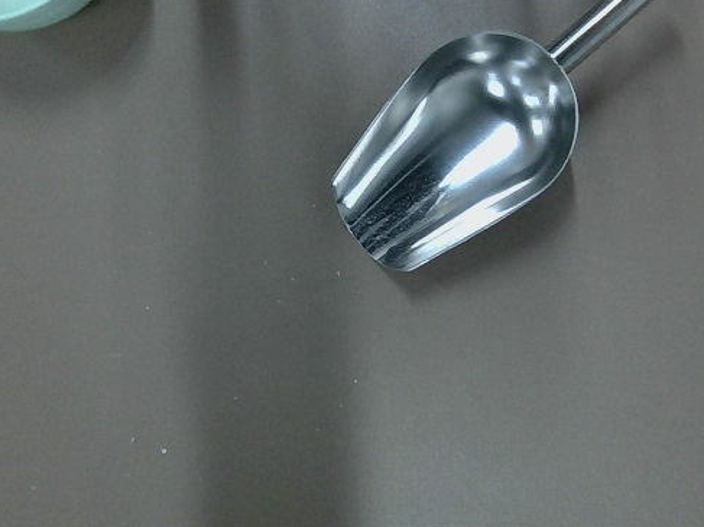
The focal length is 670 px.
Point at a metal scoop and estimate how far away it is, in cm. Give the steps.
Pixel: (474, 133)
Edges: (471, 36), (575, 140)
Size in the image = √((575 − 471)² + (140 − 36)²) = 147 px
Actual size ≈ 7.9 cm
Depth = focal length × actual size / size in the image = 670 × 7.9 / 147 = 36.0 cm
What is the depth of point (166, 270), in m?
0.395
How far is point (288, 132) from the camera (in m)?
0.401
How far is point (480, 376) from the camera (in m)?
0.381
